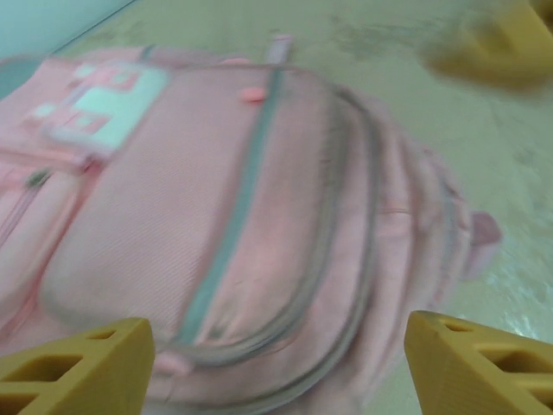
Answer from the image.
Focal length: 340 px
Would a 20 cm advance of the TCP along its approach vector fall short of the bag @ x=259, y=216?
No.
